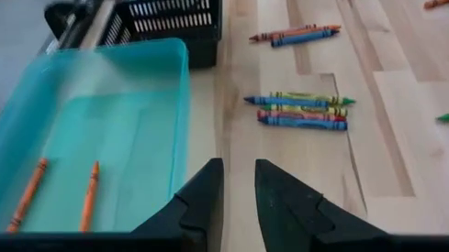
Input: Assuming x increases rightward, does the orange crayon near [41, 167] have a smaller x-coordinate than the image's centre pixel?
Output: yes
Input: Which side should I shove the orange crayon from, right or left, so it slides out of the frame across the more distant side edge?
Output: left
